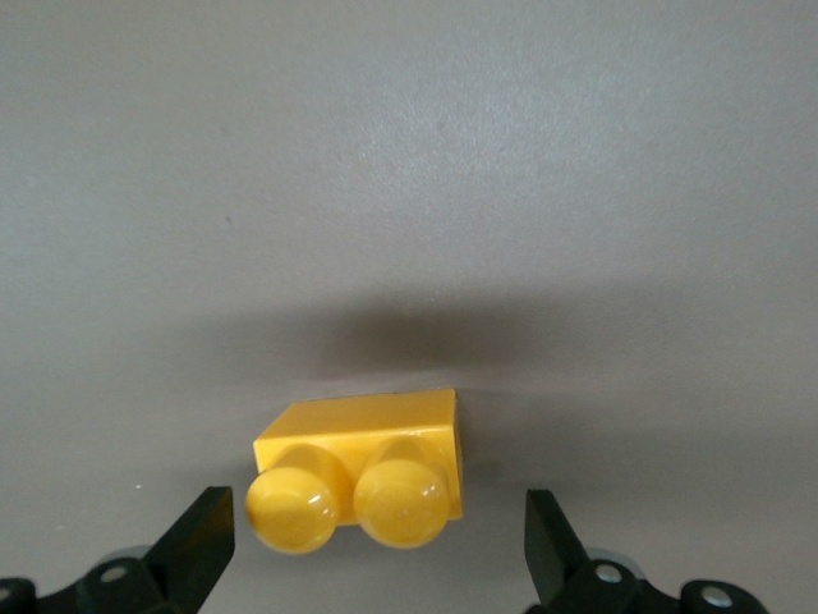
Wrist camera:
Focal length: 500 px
Distance from the fingertips to the yellow block @ column 364, row 467: 3.4 centimetres.
